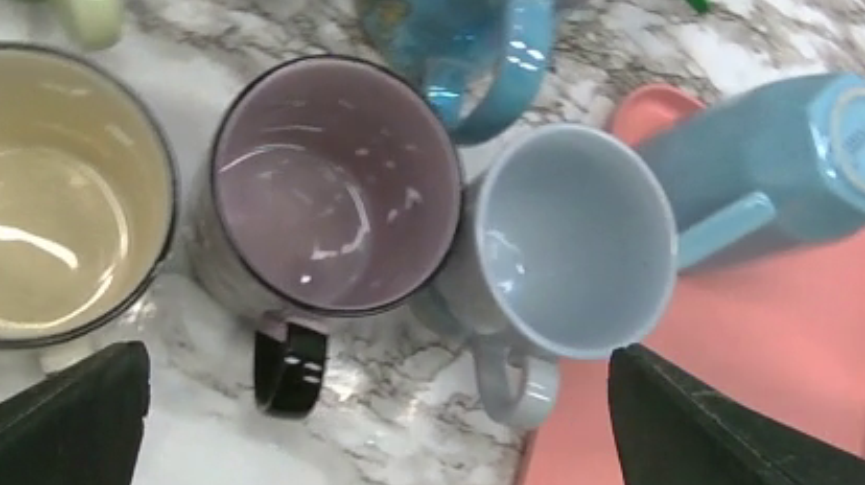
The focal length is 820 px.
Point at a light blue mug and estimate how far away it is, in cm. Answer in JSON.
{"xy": [797, 162], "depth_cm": 33.3}
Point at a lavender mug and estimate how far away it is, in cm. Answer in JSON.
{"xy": [324, 214], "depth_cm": 35.2}
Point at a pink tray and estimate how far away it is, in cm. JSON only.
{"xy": [797, 333], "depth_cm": 45.1}
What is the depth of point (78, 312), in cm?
31.2
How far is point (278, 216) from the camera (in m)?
0.346
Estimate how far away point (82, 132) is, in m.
0.270
